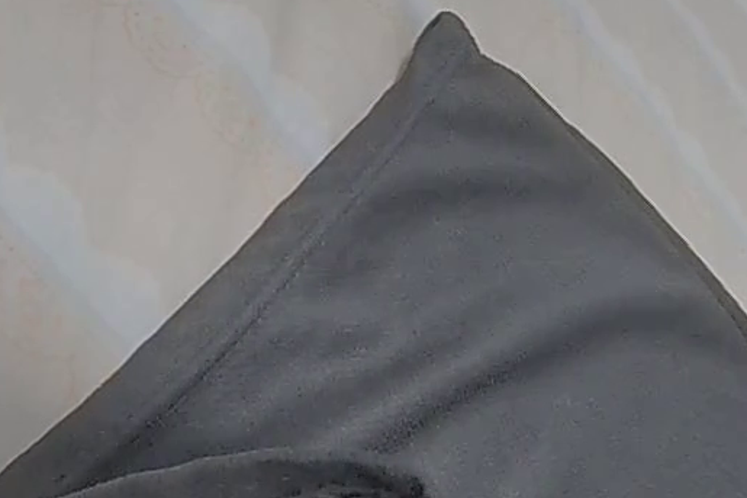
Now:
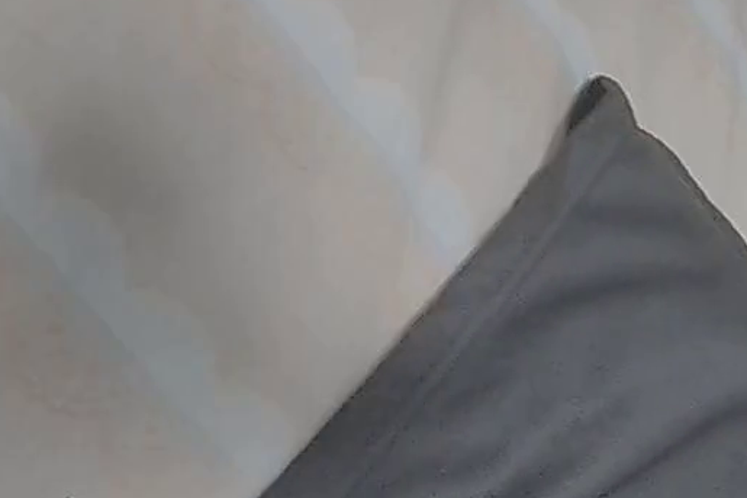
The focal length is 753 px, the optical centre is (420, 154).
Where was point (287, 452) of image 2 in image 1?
[160, 315]
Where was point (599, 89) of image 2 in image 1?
[441, 21]
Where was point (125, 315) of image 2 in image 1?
[3, 183]
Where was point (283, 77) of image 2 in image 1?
[143, 2]
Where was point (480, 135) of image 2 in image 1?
[328, 55]
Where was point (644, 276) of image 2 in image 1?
[506, 179]
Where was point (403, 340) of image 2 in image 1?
[268, 221]
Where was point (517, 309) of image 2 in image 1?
[377, 199]
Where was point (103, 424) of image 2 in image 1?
out of view
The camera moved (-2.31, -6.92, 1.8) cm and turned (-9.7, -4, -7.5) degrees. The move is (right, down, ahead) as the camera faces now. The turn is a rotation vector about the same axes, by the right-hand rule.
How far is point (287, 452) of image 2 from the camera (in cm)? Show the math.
Match in image 1: (160, 315)
Lens distortion: too large to triangulate
Depth by eye ~ 16.9 cm
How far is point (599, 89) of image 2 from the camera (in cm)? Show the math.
Match in image 1: (441, 21)
Lens distortion: small
With the camera's turn undone = (441, 21) rotated by (9.7, 4, 7.5) degrees = (523, -109)
Disparity in y = -109 - 89 = -198 px
Pixels from centre = -109 - 154 = -263 px
Depth = (focal length * move down - pixels from centre * move ahead) / disparity = (753 * (-6.92) - (-263) * 1.8) / (-198) = (-5210.76 - (-473.4)) / (-198) = -4737.36 / (-198) = 23.9 cm
